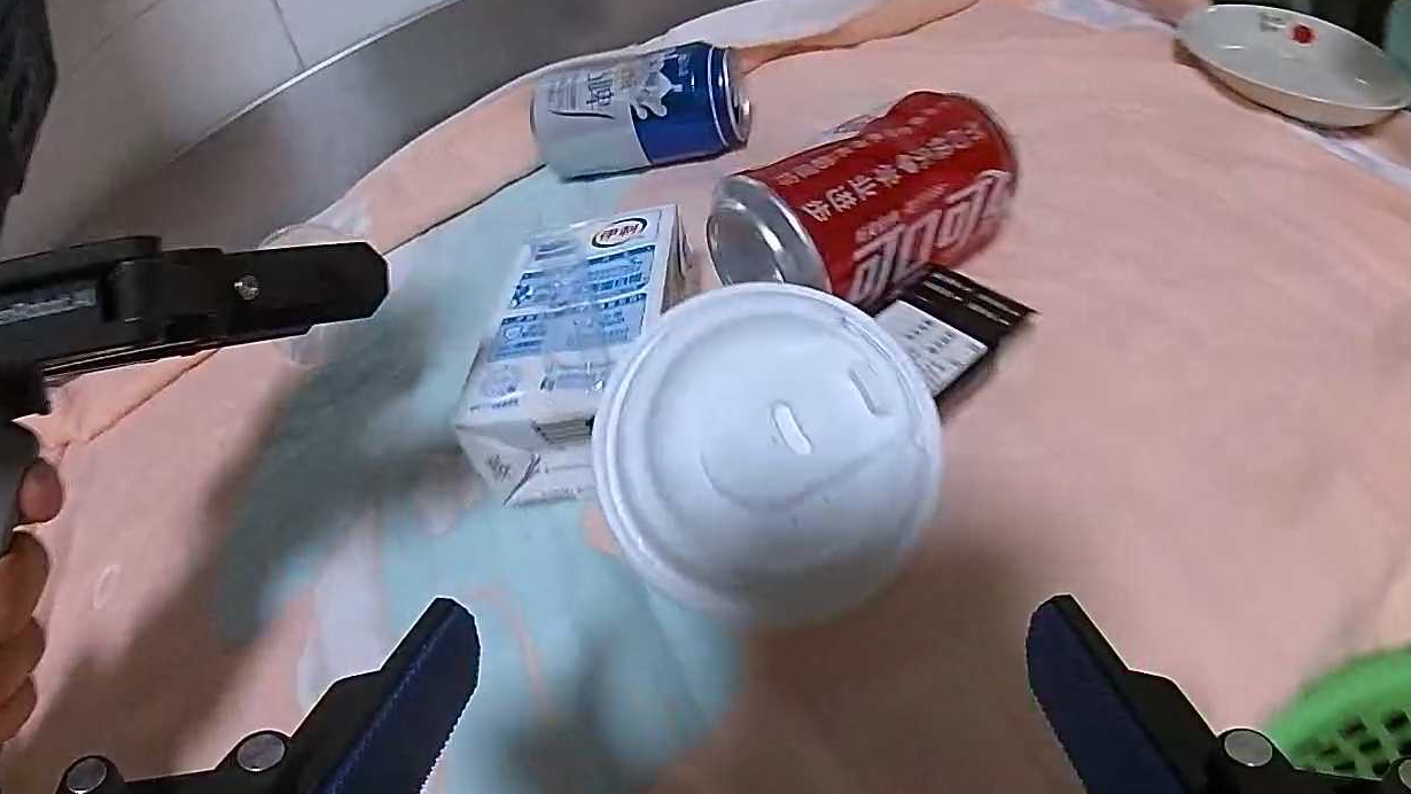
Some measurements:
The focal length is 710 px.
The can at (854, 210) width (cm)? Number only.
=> 5.3
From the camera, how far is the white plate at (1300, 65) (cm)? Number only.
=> 34.5
